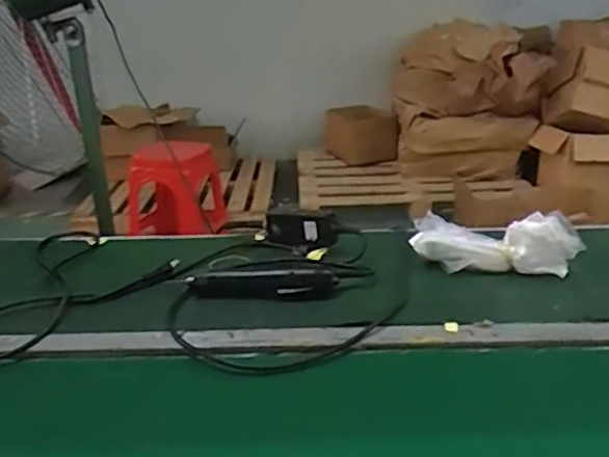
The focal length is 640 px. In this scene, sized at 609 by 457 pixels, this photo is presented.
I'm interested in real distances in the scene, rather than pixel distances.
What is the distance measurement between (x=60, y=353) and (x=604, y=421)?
606mm

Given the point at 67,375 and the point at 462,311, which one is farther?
the point at 462,311

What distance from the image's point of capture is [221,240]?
1012 millimetres

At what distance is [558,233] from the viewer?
87.7cm

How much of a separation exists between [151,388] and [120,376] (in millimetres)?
47

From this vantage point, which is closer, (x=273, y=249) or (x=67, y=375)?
(x=67, y=375)

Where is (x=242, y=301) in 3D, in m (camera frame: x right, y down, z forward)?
(-0.083, 0.098, 0.854)

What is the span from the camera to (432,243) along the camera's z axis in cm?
93.3

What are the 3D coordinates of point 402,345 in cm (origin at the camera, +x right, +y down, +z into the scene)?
(11.7, 13.9, 75.6)

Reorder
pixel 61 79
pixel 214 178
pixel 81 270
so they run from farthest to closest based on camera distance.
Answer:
1. pixel 214 178
2. pixel 61 79
3. pixel 81 270

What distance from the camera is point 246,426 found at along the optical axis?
0.70 metres

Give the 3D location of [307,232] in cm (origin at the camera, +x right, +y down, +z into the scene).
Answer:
(0.4, 0.6, 100.2)

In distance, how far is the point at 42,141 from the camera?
4.465ft

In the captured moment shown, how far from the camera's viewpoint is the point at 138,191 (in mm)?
2837

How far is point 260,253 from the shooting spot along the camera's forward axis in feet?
3.26

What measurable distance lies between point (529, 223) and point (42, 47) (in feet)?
3.52

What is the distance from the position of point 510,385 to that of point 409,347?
0.415 feet

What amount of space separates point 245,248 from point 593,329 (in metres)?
0.52

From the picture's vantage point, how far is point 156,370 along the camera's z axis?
744 mm

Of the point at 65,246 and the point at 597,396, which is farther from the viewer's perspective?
the point at 65,246

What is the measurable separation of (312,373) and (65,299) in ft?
1.14

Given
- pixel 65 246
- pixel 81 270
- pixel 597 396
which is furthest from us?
pixel 65 246

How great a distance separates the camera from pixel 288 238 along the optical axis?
40.09 inches
